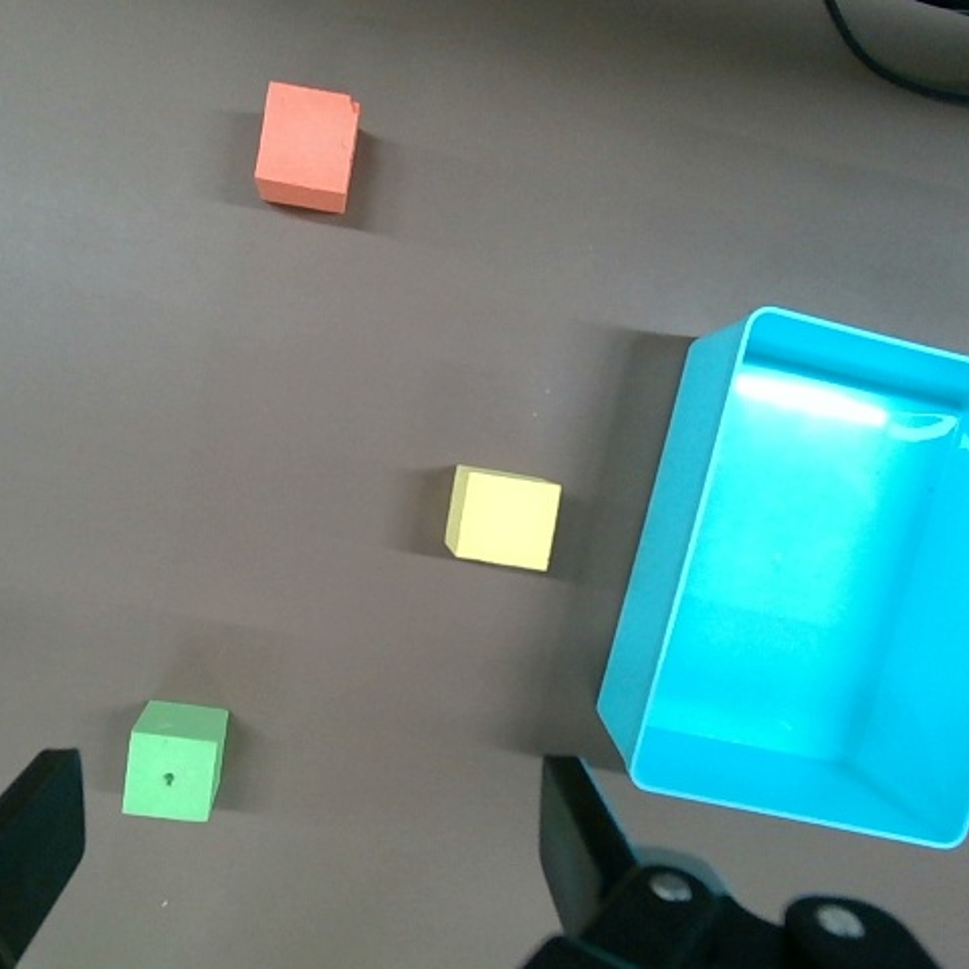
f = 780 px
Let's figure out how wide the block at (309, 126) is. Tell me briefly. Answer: 58 mm wide.
